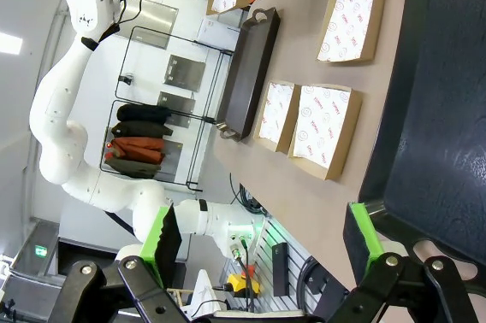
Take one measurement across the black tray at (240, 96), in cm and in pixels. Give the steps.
Actual size ~ 41.8 cm
Edges: (229, 138), (264, 10)
Size in pixels = sqrt((264 - 229)**2 + (138 - 10)**2) = 133 px
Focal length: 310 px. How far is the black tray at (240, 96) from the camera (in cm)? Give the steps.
Depth = focal length * actual size / size in pixels = 310 * 41.8 / 133 = 97.4 cm
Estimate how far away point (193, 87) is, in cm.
415.6
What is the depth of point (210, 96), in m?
4.25
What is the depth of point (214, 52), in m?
4.20
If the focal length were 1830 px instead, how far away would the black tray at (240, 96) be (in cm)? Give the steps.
Depth = focal length * actual size / size in pixels = 1830 * 41.8 / 133 = 575.1 cm
